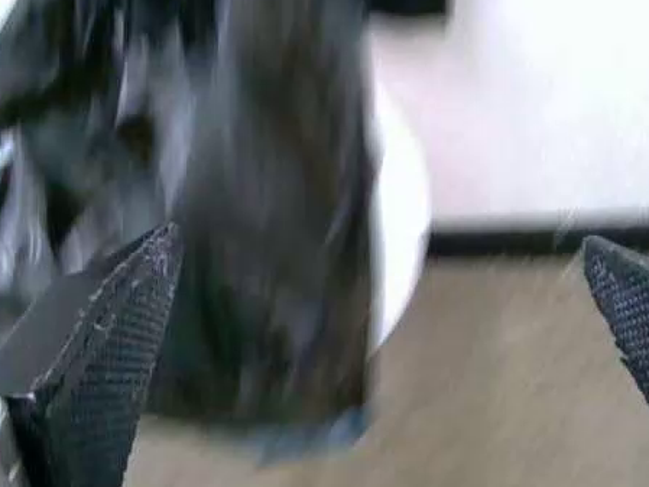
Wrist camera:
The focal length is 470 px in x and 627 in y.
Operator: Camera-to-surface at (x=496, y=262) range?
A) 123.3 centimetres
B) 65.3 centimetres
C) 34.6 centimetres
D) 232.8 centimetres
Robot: B)
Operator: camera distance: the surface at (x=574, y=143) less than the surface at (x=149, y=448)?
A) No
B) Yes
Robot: B)
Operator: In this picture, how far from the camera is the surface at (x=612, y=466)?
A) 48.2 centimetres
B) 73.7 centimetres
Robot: A)
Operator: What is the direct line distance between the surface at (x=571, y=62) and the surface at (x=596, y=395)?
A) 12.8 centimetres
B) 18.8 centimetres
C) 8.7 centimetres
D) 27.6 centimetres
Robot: D)
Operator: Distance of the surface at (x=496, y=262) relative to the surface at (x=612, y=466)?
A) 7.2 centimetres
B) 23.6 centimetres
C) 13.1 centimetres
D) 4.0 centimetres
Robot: B)
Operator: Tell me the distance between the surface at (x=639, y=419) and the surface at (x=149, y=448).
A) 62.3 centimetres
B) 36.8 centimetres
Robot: A)
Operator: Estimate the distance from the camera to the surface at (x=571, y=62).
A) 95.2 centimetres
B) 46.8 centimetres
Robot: B)
